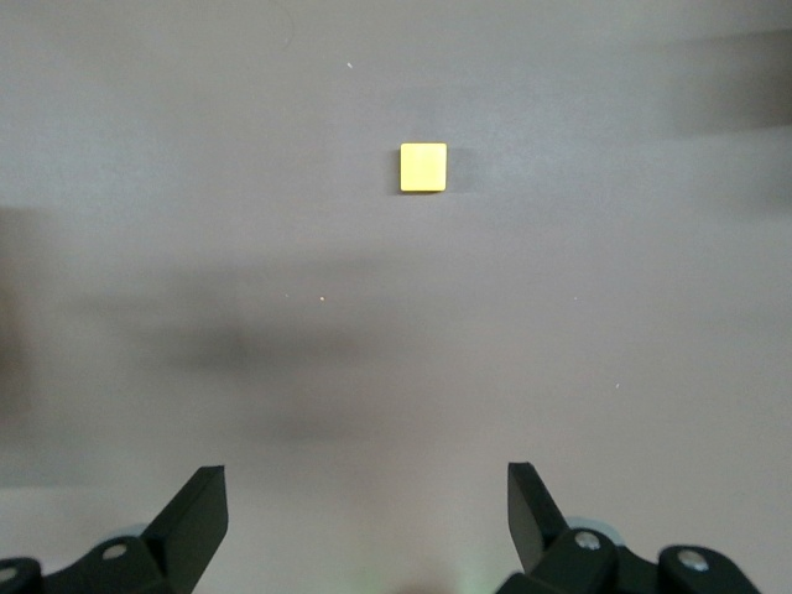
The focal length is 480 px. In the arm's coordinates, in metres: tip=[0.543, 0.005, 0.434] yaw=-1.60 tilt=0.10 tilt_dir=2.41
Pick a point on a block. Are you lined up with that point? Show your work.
Block: pixel (423, 167)
Where the gripper would land: (410, 278)
Offset right in the picture ≈ 0.017 m
Offset up in the picture ≈ 0.129 m
Picture right, in the arm's axes = (cos(yaw), sin(yaw)) = (cos(-1.60), sin(-1.60)) = (-0.029, -1.000)
Picture up, in the arm's axes = (-sin(yaw), cos(yaw)) = (1.000, -0.029)
Move = offset right × picture right + offset up × picture up = 0.017 × (-0.029, -1.000) + 0.129 × (1.000, -0.029) = (0.129, -0.021) m
New position = tip + move = (0.543, 0.005) + (0.129, -0.021) = (0.672, -0.016) m
Distance to move = √(0.129² + (-0.021)²) = 0.131 m
Lined up (within 0.02 m)? 0.131 ≥ 0.02, so no
